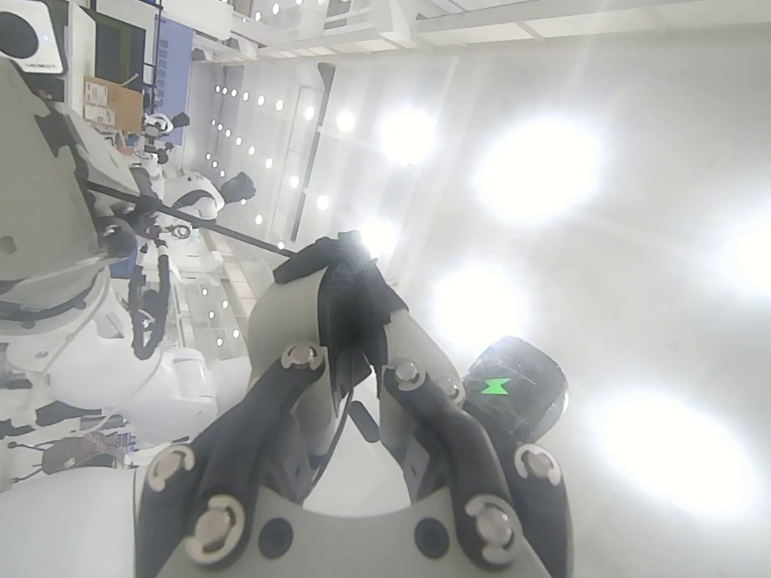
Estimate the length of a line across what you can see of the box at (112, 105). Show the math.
Actual size ≈ 23.0 cm
Opposite edges: (107, 127), (118, 84)
Apparent size = √((118 − 107)² + (127 − 84)²) = 44 px
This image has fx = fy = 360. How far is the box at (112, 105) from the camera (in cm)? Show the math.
Distance from the camera = focal length × actual size / apparent size = 360 × 23.0 / 44 = 188.2 cm
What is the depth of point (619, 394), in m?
3.317
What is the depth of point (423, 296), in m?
4.901
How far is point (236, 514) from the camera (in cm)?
6.2
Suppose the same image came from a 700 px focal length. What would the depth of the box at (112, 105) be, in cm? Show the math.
Distance from the camera = focal length × actual size / apparent size = 700 × 23.0 / 44 = 365.9 cm
